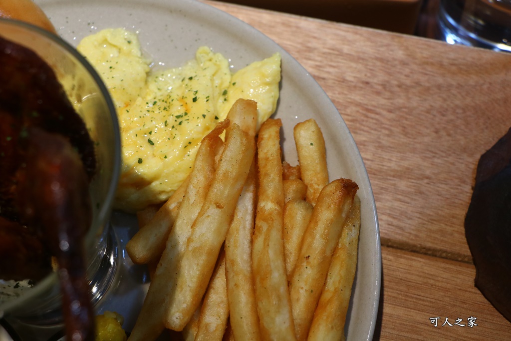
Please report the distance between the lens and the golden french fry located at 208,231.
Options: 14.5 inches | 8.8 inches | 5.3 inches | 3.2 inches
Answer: 8.8 inches
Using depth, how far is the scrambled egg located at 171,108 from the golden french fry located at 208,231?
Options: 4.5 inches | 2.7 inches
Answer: 2.7 inches
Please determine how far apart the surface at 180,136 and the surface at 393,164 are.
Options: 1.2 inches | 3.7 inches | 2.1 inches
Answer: 3.7 inches
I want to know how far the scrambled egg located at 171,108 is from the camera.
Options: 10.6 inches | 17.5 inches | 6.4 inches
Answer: 10.6 inches
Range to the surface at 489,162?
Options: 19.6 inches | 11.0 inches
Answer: 11.0 inches
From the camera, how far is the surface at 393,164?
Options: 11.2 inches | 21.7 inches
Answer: 11.2 inches
